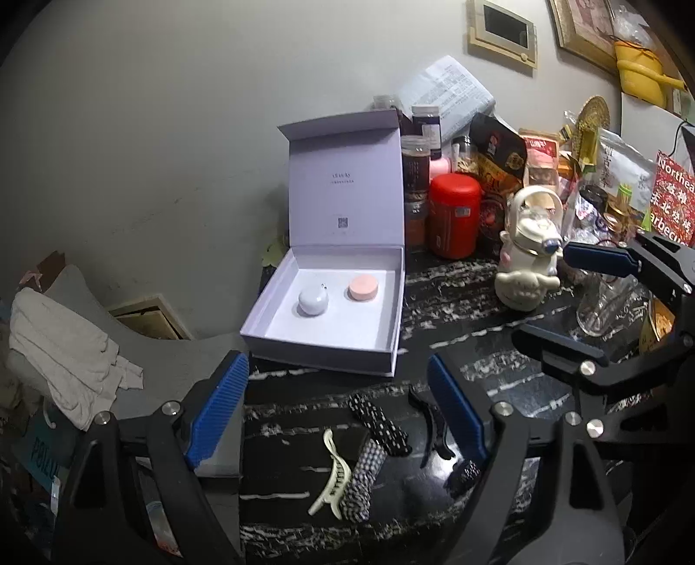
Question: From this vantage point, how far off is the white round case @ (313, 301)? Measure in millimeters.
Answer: 440

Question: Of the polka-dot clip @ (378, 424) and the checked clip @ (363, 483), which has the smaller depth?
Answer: checked clip

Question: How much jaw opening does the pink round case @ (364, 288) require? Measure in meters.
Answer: 0.055

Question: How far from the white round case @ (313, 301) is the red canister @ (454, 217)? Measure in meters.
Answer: 0.293

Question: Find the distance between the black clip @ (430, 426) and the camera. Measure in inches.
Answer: 11.0

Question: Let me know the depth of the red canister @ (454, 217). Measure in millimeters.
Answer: 446

